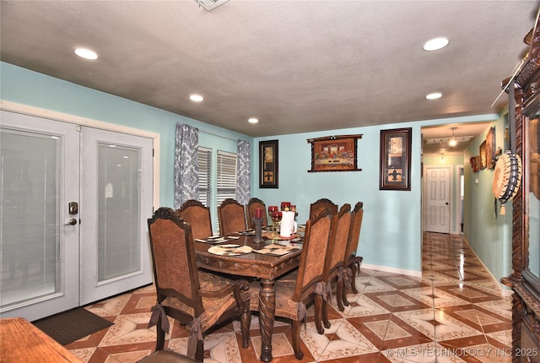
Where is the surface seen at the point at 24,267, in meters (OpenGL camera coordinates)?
(-2.29, -0.80, -2.62)

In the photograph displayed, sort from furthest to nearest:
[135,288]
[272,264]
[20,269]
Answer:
1. [135,288]
2. [20,269]
3. [272,264]

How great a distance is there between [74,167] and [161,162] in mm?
1084

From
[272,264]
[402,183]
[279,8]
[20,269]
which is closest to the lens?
[279,8]

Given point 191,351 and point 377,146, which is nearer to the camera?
point 191,351

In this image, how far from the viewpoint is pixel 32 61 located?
7.80 feet

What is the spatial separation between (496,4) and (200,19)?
171 cm

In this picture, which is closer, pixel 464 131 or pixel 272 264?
pixel 272 264

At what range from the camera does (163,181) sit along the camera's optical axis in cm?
387

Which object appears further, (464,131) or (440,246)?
(440,246)

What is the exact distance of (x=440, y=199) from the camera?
8.34 metres

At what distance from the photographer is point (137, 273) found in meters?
3.59

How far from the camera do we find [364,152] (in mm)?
4770

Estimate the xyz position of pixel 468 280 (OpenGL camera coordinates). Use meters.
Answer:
(2.86, -1.42, -4.04)

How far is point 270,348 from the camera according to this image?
6.91ft

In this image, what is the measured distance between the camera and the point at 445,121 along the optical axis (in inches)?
165

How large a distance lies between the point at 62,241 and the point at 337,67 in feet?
10.3

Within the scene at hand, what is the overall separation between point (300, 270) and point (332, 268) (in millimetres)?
720

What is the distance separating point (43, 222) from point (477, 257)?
22.2ft

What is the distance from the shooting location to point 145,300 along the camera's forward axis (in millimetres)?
3217

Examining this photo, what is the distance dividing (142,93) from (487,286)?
5017 mm

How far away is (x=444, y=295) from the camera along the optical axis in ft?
11.3

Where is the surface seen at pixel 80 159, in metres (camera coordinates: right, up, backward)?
(-2.01, 0.24, -2.98)
